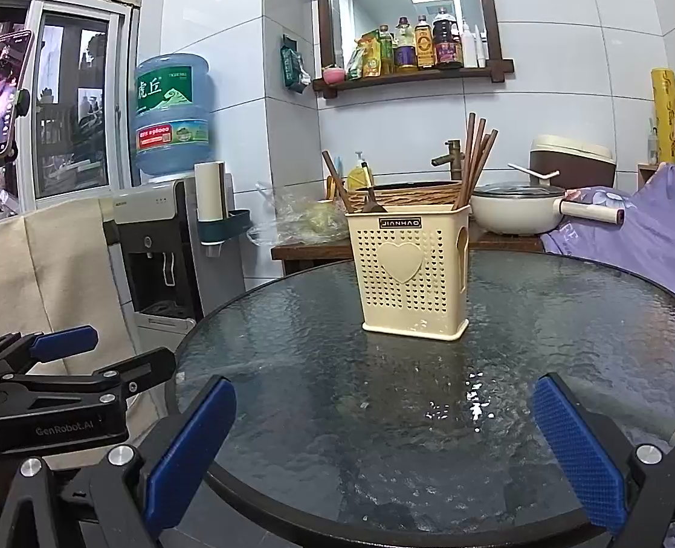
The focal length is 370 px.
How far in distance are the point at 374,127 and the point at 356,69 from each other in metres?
0.248

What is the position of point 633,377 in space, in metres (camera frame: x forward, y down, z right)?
(0.276, 0.108, 0.293)

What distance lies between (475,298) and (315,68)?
1.258 metres

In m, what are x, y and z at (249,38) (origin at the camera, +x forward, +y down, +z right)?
(1.042, -0.777, -0.316)

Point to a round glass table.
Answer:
(431,452)

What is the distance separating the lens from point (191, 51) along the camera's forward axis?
1.130 meters

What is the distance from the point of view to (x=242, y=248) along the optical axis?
1270 mm

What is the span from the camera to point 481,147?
0.418 m

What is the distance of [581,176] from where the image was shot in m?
0.945

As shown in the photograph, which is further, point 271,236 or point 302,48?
point 302,48

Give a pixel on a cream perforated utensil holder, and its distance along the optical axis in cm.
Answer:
(413, 274), 43.0 cm

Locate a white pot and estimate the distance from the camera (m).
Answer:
[516,208], 0.874 m

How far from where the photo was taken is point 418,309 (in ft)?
1.451

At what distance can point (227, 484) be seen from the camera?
0.242 metres

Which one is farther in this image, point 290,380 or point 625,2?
point 625,2

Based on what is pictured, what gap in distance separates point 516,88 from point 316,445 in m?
1.373

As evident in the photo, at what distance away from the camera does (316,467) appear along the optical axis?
0.262m

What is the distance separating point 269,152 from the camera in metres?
1.134

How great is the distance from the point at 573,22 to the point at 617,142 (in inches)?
20.08
